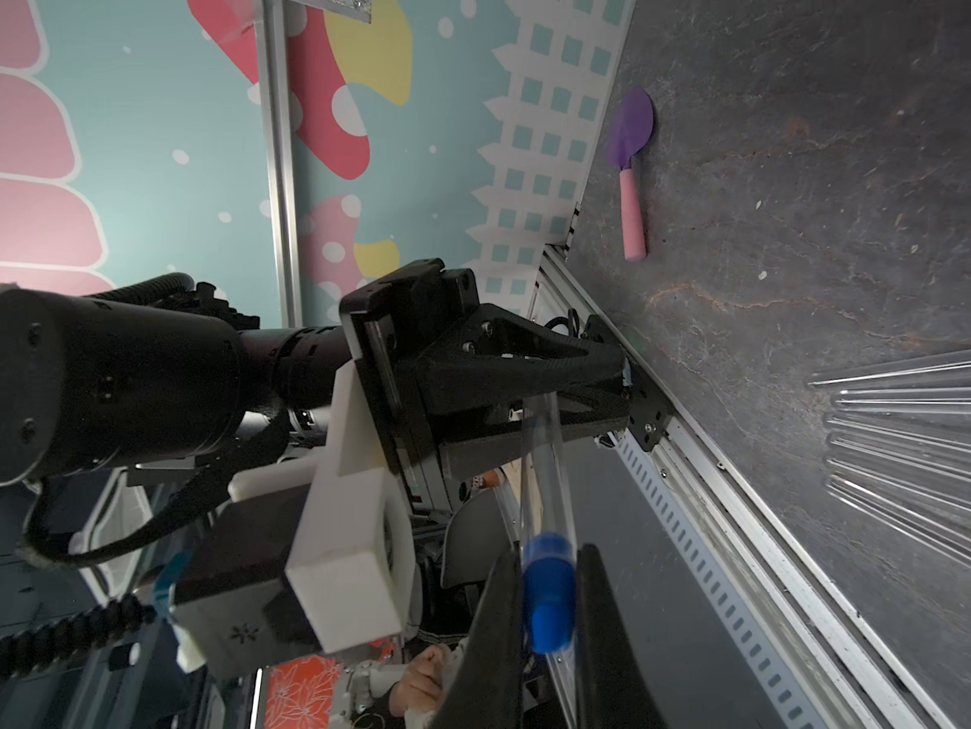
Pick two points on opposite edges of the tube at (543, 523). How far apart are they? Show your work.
Real span ≈ 1.3 cm
Endpoints: (521, 524), (572, 522)
Span in pixels = sqrt((572 - 521)^2 + (524 - 522)^2) = 51 px
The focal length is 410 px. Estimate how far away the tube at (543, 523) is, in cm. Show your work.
Depth = focal length * real span / span in pixels = 410 * 1.3 / 51 = 10.5 cm
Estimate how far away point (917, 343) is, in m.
0.264
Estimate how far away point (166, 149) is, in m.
0.492
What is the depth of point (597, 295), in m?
0.601
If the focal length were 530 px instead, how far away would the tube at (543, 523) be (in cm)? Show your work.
Depth = focal length * real span / span in pixels = 530 * 1.3 / 51 = 13.5 cm
